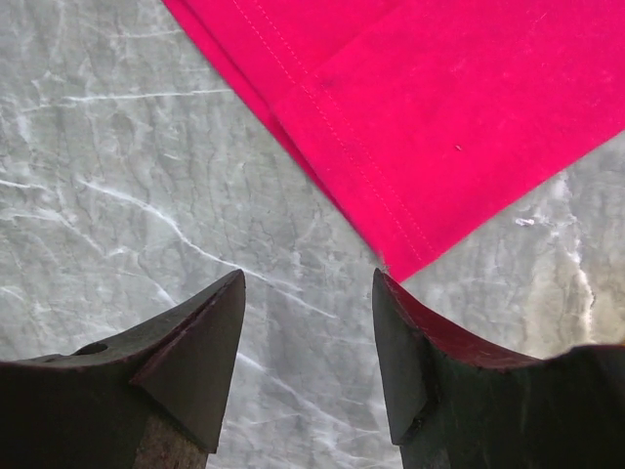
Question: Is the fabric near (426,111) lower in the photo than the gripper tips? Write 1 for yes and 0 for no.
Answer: 0

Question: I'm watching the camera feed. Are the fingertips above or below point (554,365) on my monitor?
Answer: above

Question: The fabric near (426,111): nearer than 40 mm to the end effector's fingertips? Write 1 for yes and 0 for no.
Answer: 0

